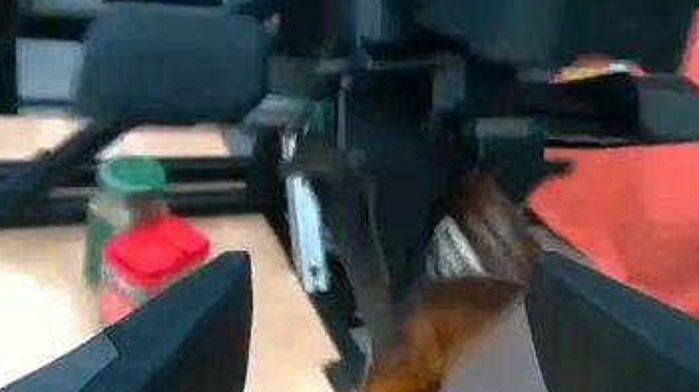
From the look of it, the spot at pixel <22, 345> is 42.8 centimetres from the camera.
Relative to the camera, the spot at pixel <407, 80> sits at a depth of 16.4 centimetres.
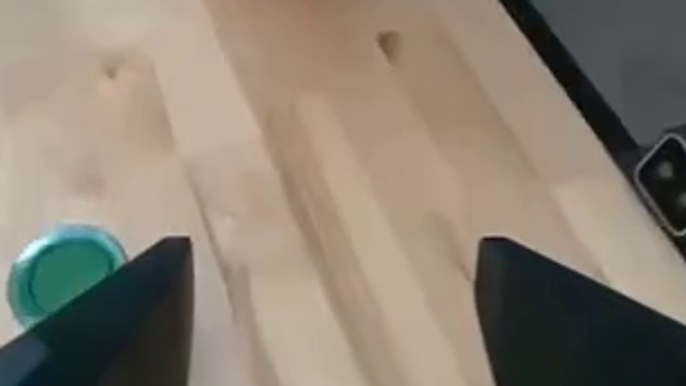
From the look of it, the spot at pixel <462, 97> is 44.9 centimetres from the camera.
Relative to the camera, the spot at pixel <99, 243> sits at a depth of 26.3 centimetres.
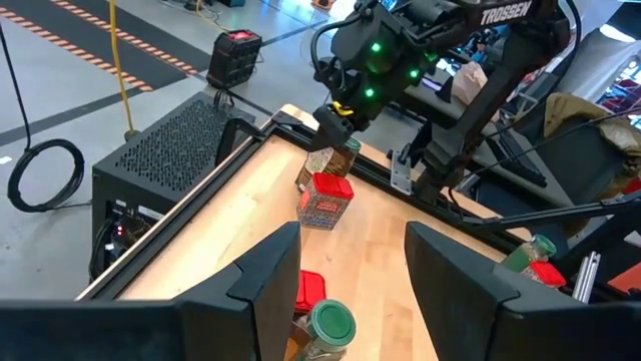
From the look of it, the spot at pixel <206, 120> is 114.3 centimetres from the camera.
Relative to the camera, the spot at pixel <261, 249> sits at a depth of 8.4 centimetres.
